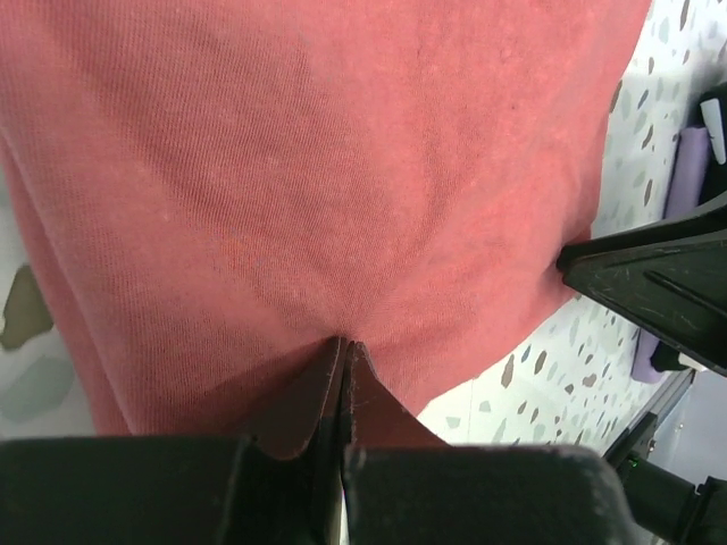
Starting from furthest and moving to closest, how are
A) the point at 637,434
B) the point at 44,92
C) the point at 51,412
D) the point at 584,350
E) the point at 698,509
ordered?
the point at 637,434 → the point at 698,509 → the point at 584,350 → the point at 51,412 → the point at 44,92

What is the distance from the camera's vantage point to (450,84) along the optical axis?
5.70 inches

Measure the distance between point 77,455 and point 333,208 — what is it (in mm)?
100

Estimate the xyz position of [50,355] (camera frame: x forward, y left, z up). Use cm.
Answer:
(9.7, 7.1, -1.8)

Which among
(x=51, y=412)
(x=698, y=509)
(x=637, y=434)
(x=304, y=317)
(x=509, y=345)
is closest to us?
(x=51, y=412)

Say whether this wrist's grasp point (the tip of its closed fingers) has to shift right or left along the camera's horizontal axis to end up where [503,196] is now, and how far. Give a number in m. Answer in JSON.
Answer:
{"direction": "right", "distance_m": 0.064}

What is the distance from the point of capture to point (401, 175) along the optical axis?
0.139 metres

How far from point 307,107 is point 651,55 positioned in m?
0.267

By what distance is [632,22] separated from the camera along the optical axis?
8.51 inches

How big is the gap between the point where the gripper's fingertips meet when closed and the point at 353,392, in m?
0.052

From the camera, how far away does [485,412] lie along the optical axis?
244 millimetres

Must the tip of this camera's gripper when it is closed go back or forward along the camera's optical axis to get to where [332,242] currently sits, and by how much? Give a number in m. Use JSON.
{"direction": "back", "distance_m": 0.020}

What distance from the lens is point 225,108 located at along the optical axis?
10.0 centimetres

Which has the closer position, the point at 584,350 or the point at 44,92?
the point at 44,92

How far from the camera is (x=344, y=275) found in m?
0.135

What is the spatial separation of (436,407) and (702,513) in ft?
1.222

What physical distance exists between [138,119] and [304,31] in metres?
0.044

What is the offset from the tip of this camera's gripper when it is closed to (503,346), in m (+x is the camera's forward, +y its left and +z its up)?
(0.072, -0.074, -0.011)

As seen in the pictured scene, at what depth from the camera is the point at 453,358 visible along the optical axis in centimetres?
18.8

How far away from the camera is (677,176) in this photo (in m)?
0.355

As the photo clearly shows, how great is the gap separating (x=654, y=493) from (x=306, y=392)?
18.78 inches

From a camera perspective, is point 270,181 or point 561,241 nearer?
point 270,181

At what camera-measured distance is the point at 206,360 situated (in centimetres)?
10.8

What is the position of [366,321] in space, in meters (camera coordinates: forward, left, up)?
(0.148, 0.002, -0.015)

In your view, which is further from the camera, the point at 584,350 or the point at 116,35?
the point at 584,350

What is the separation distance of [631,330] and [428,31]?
0.365 metres

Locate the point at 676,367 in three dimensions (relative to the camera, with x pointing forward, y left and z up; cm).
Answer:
(39.6, -27.7, -8.2)
